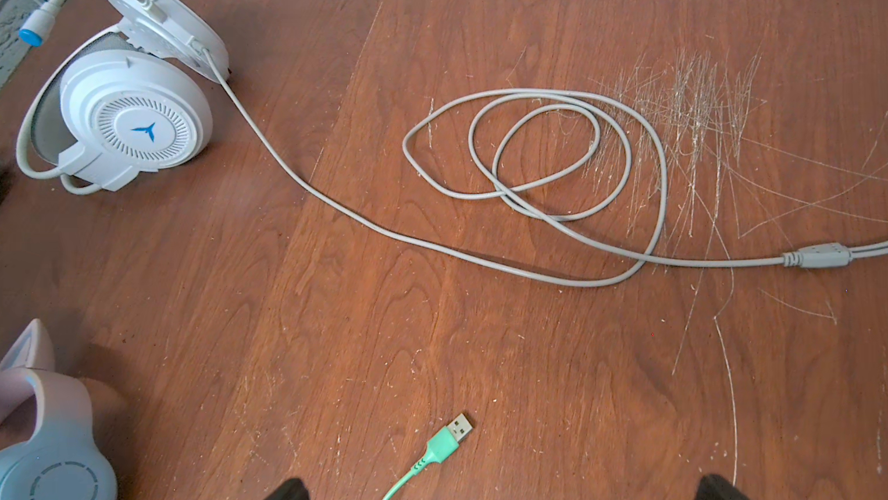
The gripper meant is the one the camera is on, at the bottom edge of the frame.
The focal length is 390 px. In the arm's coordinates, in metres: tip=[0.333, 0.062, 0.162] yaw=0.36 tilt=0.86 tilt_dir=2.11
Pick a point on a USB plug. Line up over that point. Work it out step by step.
USB plug: pixel (446, 444)
Where the gripper would land: (549, 463)
Gap right in the image ≈ -0.063 m
Gap up in the image ≈ 0.010 m
Image right, in the arm's axes = (cos(yaw), sin(yaw)) = (cos(0.36), sin(0.36)) = (0.936, 0.352)
Image up, in the arm's axes = (-sin(yaw), cos(yaw)) = (-0.352, 0.936)
Move = gap right × image right + gap up × image up = -0.063 × (0.936, 0.352) + 0.010 × (-0.352, 0.936) = (-0.062, -0.013) m
Target = tip + move = (0.333, 0.062) + (-0.062, -0.013) = (0.271, 0.049) m
Distance to move = √((-0.062)² + (-0.013)²) = 0.063 m
Lined up before moving (within 0.02 m)? 0.063 ≥ 0.02, so no
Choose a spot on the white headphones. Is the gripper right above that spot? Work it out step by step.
White headphones: pixel (129, 121)
Where the gripper would land: (549, 463)
Gap right in the image ≈ -0.333 m
Gap up in the image ≈ 0.245 m
Image right, in the arm's axes = (cos(yaw), sin(yaw)) = (cos(0.36), sin(0.36)) = (0.936, 0.352)
Image up, in the arm's axes = (-sin(yaw), cos(yaw)) = (-0.352, 0.936)
Move = gap right × image right + gap up × image up = -0.333 × (0.936, 0.352) + 0.245 × (-0.352, 0.936) = (-0.398, 0.112) m
Target = tip + move = (0.333, 0.062) + (-0.398, 0.112) = (-0.065, 0.174) m
Distance to move = √((-0.398)² + 0.112²) = 0.413 m
Lined up (within 0.02 m)? 0.413 ≥ 0.02, so no
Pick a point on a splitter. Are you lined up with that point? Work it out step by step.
Splitter: pixel (819, 258)
Where the gripper would land: (549, 463)
Gap right in the image ≈ 0.170 m
Gap up in the image ≈ 0.108 m
Image right, in the arm's axes = (cos(yaw), sin(yaw)) = (cos(0.36), sin(0.36)) = (0.936, 0.352)
Image up, in the arm's axes = (-sin(yaw), cos(yaw)) = (-0.352, 0.936)
Move = gap right × image right + gap up × image up = 0.170 × (0.936, 0.352) + 0.108 × (-0.352, 0.936) = (0.121, 0.161) m
Target = tip + move = (0.333, 0.062) + (0.121, 0.161) = (0.454, 0.223) m
Distance to move = √(0.121² + 0.161²) = 0.201 m
Lined up (within 0.02 m)? 0.201 ≥ 0.02, so no
